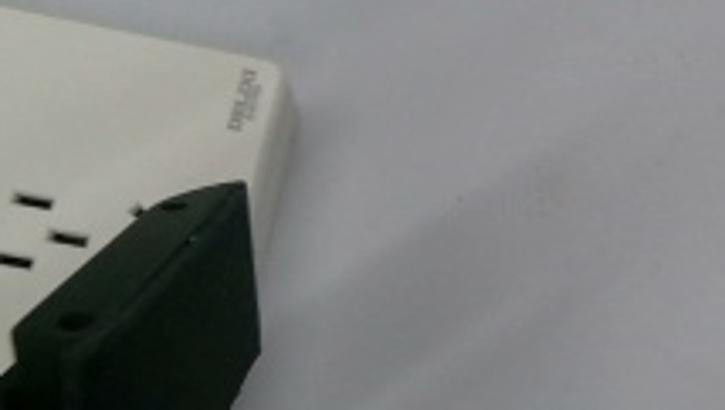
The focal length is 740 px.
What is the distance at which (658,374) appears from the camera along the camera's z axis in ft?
0.57

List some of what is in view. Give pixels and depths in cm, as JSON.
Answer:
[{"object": "white power strip", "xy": [18, 205], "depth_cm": 16.4}]

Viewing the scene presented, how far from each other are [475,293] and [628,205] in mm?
48

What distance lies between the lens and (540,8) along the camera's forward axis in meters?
0.20

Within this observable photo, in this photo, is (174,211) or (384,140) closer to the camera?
(174,211)

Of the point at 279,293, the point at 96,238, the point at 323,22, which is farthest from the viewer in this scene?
the point at 323,22

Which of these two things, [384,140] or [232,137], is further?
[384,140]

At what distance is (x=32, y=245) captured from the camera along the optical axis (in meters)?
0.16

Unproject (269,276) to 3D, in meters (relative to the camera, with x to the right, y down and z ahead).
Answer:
(-0.021, 0.017, 0.182)

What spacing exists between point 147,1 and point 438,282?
106mm

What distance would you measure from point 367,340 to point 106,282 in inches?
4.00

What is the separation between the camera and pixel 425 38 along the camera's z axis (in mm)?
201

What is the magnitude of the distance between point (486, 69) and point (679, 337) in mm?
87

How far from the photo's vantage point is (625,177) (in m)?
0.19

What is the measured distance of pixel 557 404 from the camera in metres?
0.17

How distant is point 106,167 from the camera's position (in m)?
0.17

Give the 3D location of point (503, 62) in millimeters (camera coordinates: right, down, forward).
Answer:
(39, -39, 198)

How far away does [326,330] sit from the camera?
0.18 metres
